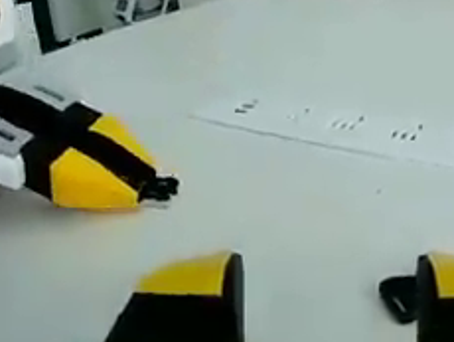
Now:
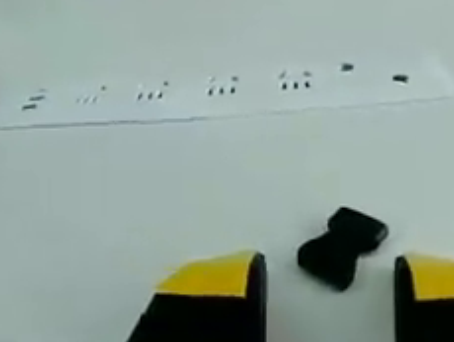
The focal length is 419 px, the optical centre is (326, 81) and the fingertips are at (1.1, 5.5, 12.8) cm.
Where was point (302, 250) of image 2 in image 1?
[383, 284]
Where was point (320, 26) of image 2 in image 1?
out of view
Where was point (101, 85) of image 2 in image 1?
[306, 107]
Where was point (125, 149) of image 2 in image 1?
[301, 163]
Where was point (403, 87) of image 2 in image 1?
out of view
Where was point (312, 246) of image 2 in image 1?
[394, 282]
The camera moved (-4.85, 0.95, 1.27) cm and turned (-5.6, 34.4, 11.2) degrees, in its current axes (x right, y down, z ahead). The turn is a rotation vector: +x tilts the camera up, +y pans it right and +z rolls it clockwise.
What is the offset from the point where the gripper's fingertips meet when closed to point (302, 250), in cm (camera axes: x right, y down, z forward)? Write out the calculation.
In image 1: (383, 284)
Lens distortion: too large to triangulate
Depth by eye ≈ 13.4 cm
Right of the camera ≈ -0.8 cm
Down from the camera ≈ 5.7 cm
Offset = (right, down, depth) - fingertips = (-0.8, 5.7, 13.4) - (1.1, 5.5, 12.8) = (-1.9, 0.2, 0.6) cm
Between the fingers? maybe
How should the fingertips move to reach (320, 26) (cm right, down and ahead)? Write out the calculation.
In image 1: out of view, so can't triangulate
Depth by eye ≈ 36.4 cm
Right of the camera = (x - centre x) × depth / focal length = (320 - 326) × 36.4 / 419 = -0.5 cm
Down from the camera = (y - centre y) × depth / focal length = (26 - 81) × 36.4 / 419 = -4.8 cm
Offset = (right, down, depth) - fingertips = (-0.5, -4.8, 36.4) - (1.1, 5.5, 12.8) = (-1.6, -10.3, 23.6) cm
Between the fingers? no
